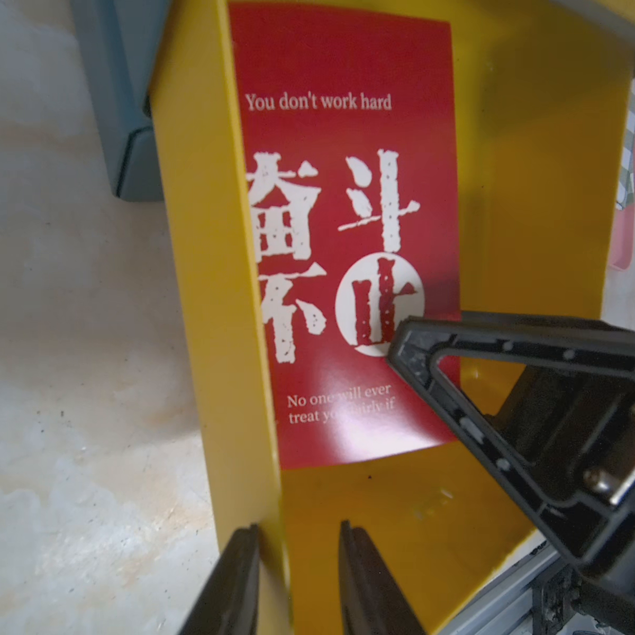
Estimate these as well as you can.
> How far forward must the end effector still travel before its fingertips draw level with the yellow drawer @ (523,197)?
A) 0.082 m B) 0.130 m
B
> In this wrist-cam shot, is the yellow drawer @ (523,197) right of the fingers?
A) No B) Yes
B
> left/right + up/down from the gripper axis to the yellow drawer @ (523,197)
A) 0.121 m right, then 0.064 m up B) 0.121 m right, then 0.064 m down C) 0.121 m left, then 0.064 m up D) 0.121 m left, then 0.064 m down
A
